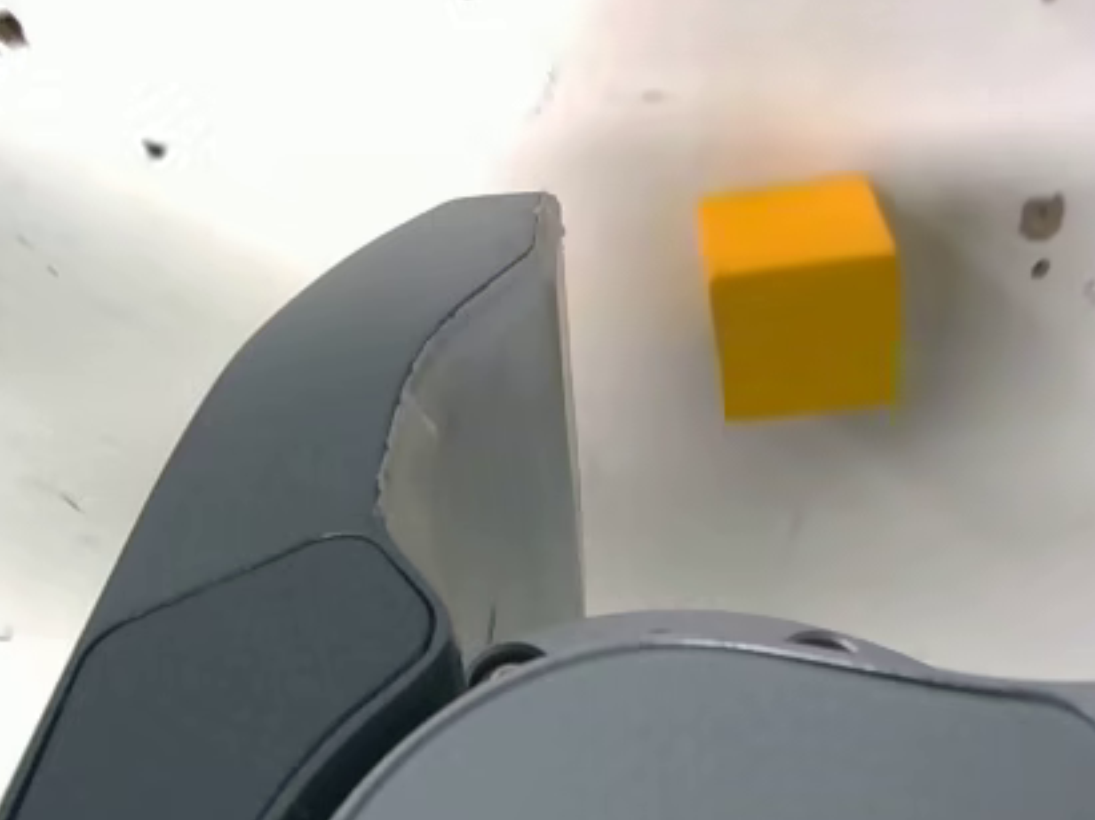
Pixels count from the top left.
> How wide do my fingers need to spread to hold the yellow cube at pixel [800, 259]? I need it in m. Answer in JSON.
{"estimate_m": 0.038}
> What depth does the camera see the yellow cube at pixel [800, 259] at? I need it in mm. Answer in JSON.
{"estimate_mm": 213}
